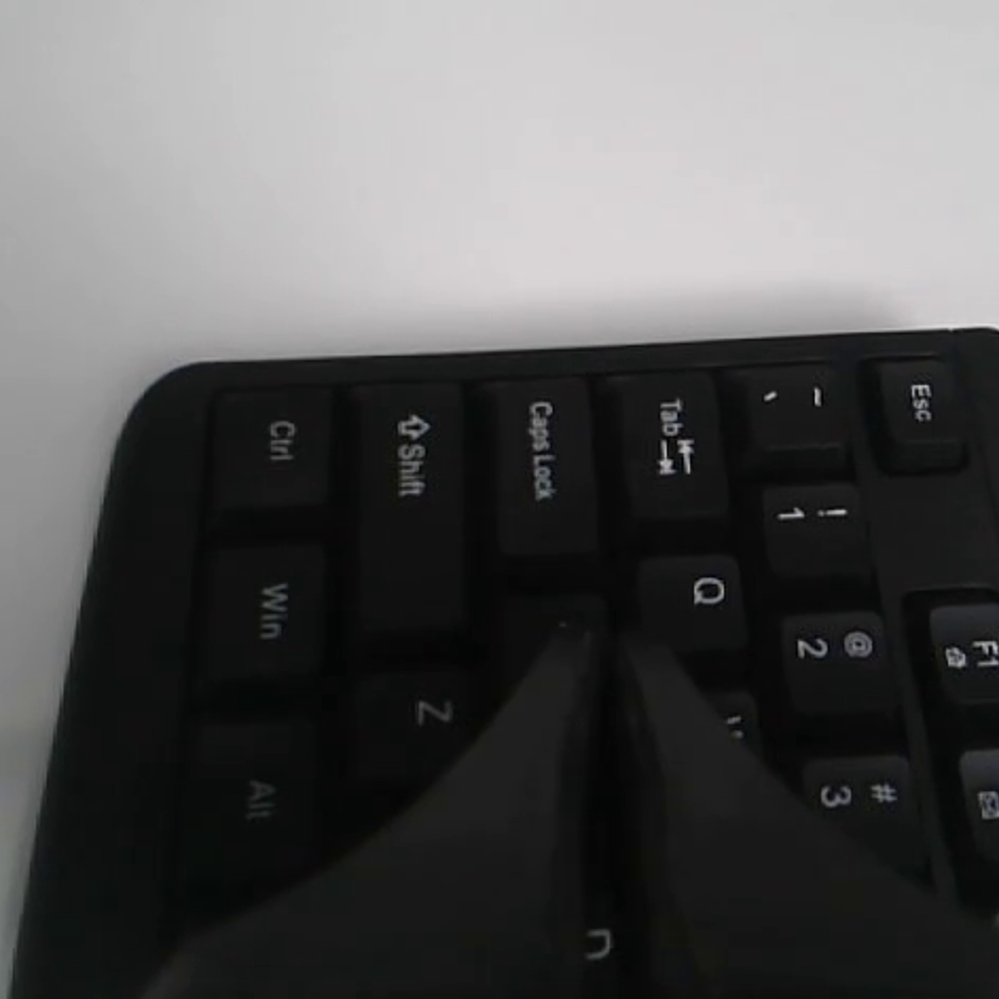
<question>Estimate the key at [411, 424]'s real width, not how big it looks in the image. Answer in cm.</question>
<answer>It measures about 1.5 cm.</answer>
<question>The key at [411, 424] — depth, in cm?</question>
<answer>15.2 cm or so.</answer>
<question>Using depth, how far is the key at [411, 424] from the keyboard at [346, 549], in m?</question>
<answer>roughly 0.020 m</answer>
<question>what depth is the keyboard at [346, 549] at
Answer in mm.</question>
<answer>The camera is 145 mm from the keyboard at [346, 549].</answer>
